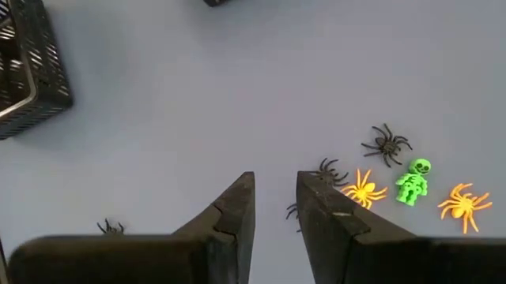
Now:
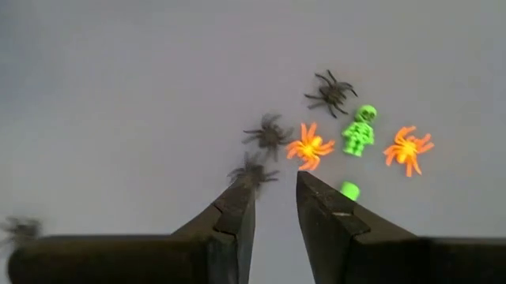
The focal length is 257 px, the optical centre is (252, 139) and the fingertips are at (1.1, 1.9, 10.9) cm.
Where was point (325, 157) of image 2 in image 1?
[377, 202]
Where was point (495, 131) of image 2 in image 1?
out of view
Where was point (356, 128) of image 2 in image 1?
[409, 178]
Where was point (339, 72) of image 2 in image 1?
[395, 126]
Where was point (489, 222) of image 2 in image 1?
out of view
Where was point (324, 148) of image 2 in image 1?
[377, 194]
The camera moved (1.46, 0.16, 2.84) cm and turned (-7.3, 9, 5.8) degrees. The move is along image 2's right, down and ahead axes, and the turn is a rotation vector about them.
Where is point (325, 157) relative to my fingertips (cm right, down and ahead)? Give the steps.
Match in image 1: (377, 202)
Lens distortion: small
Corrected for the turn = (377, 202) rotated by (7.3, -9, -5.8) degrees = (332, 156)
Parallax in x = 332 - 325 = 7 px, too small to triangulate
Depth: about 17.7 cm
Right of the camera = (x - centre x) * depth / focal length = (325 - 252) * 17.7 / 257 = 5.0 cm
Down from the camera = (y - centre y) * depth / focal length = (157 - 139) * 17.7 / 257 = 1.2 cm
Offset = (right, down, depth) - fingertips = (5.0, 1.2, 17.7) - (1.1, 1.9, 10.9) = (3.9, -0.7, 6.8) cm
Between the fingers? no
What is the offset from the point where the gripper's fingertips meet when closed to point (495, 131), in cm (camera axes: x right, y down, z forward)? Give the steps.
Match in image 1: out of view, so can't triangulate
Depth: about 17.3 cm
Right of the camera: about 16.5 cm
Down from the camera: about -0.6 cm
Offset = (right, down, depth) - fingertips = (16.5, -0.6, 17.3) - (1.1, 1.9, 10.9) = (15.4, -2.5, 6.4) cm
Between the fingers? no
